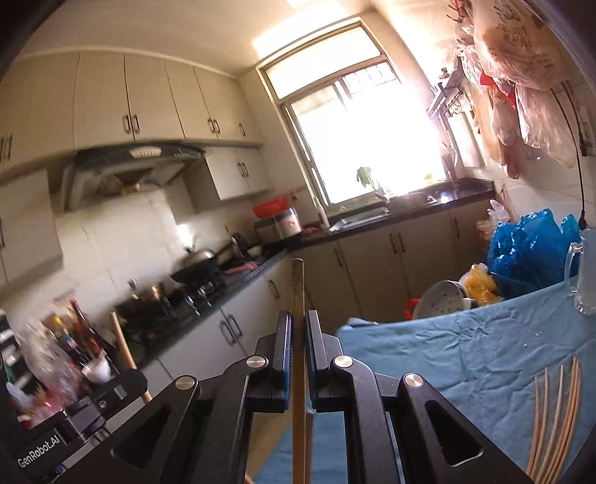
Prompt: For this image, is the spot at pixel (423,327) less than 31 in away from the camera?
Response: yes

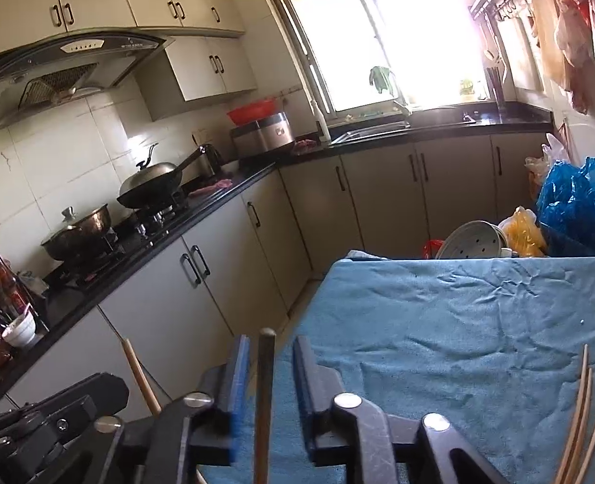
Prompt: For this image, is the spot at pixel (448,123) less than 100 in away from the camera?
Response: yes

